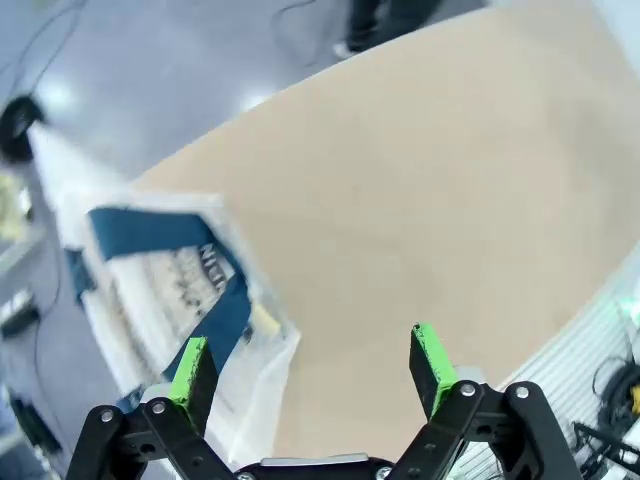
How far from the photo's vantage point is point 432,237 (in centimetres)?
53.5

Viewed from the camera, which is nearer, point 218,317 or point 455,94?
point 218,317

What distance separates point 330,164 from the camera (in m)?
0.530

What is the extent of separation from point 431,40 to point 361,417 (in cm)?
63.5

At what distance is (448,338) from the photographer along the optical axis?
1.747 ft

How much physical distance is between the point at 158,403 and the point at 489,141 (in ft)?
1.959

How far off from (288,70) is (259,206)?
1115mm

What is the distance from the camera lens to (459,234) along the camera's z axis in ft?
1.761

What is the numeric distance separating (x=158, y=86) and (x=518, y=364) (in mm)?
1625

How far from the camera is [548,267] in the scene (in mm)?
543

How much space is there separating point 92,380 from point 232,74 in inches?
58.86

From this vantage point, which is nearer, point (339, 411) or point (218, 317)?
point (218, 317)

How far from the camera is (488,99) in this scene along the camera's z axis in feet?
1.776

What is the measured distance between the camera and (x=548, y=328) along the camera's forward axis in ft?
1.777

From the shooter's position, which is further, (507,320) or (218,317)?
(507,320)

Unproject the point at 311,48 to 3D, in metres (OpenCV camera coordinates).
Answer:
(-0.034, -0.847, 1.411)

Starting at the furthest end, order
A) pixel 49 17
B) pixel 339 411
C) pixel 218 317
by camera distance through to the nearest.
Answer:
pixel 49 17, pixel 339 411, pixel 218 317

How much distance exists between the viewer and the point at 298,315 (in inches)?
20.60

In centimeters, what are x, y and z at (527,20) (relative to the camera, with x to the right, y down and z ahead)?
(42.0, -45.3, 54.6)

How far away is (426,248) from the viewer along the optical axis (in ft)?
1.752

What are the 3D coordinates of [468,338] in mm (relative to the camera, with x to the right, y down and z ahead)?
(238, 150, 534)

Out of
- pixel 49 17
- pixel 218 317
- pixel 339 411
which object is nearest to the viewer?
pixel 218 317

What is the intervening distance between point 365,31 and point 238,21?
1.958 ft
